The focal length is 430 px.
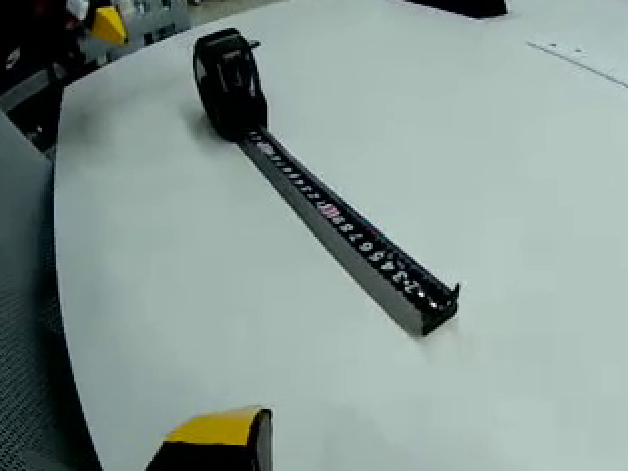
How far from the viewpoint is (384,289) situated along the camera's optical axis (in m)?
0.225

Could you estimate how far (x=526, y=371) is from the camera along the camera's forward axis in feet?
0.603

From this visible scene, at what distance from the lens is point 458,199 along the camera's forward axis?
27.7cm

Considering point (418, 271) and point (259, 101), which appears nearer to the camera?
point (418, 271)

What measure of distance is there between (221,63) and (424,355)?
0.887 ft

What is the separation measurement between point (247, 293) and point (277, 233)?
1.95 inches

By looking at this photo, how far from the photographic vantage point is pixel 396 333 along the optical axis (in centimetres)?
21.4

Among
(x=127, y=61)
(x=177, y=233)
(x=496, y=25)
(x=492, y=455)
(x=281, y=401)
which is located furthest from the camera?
(x=127, y=61)

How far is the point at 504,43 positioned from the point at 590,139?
23.9 cm

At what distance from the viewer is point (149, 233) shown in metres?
0.300

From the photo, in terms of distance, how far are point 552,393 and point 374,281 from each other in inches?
4.40

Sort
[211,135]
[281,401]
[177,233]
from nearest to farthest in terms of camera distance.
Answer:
[281,401]
[177,233]
[211,135]

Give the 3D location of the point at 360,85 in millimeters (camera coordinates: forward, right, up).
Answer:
(417, 42, 153)

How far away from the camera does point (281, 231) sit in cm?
28.0

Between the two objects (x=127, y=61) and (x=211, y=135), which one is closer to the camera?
(x=211, y=135)

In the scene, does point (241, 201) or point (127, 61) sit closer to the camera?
point (241, 201)

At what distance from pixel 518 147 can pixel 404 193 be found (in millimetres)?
112

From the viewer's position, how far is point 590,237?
0.234 metres

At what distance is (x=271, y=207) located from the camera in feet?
0.978

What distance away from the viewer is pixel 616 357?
0.174 m

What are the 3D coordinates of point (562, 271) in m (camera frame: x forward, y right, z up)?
(0.220, 0.145, -0.023)

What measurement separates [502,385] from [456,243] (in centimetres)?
9.7

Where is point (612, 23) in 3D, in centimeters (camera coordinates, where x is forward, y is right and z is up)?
(55.0, 50.7, 38.9)
